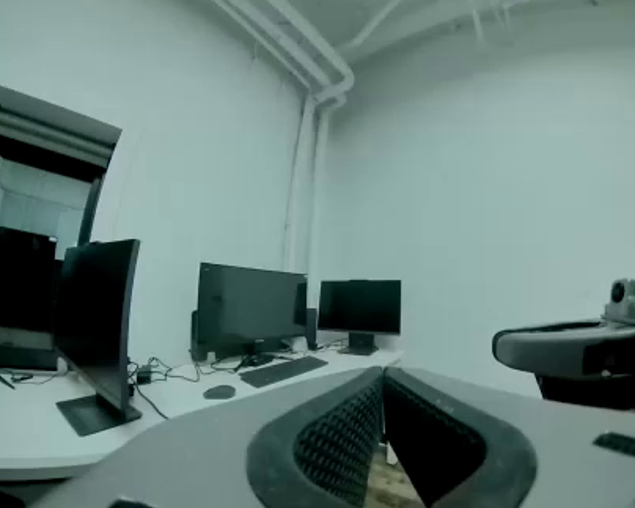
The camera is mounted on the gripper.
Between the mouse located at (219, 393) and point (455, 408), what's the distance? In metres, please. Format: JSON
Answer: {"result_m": 0.873}
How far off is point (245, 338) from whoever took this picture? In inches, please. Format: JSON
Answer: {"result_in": 44.2}
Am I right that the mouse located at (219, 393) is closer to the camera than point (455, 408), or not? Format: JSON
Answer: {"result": false}
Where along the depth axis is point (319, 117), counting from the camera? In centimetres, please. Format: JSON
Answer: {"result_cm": 197.9}
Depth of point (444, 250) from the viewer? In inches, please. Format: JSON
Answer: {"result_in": 50.2}
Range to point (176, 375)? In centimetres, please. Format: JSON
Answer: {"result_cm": 87.7}
